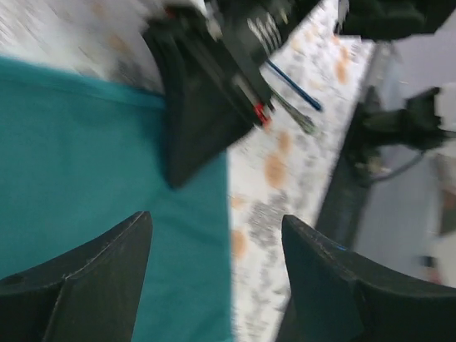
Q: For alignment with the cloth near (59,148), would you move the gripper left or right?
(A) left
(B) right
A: (A)
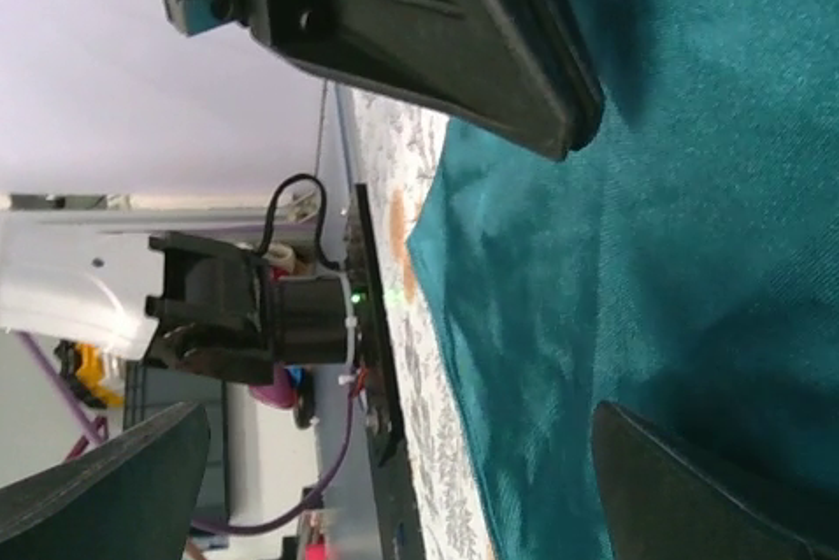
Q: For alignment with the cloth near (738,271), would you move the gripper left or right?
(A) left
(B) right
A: (B)
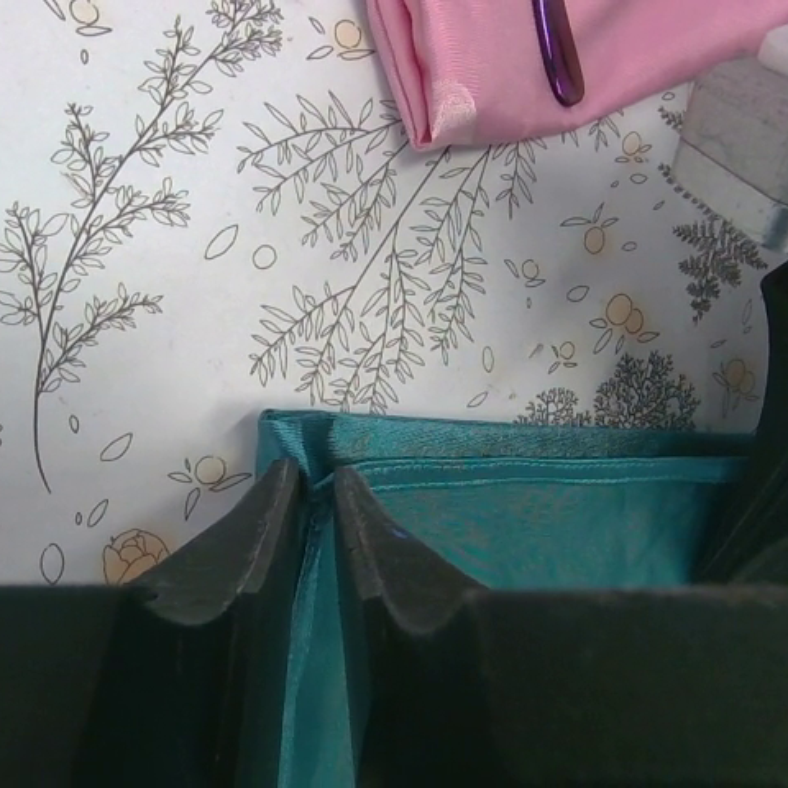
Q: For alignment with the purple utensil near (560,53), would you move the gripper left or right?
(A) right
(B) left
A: (A)
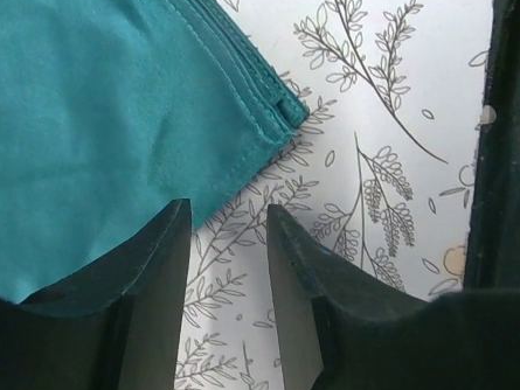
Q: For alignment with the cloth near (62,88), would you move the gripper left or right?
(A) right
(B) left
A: (B)
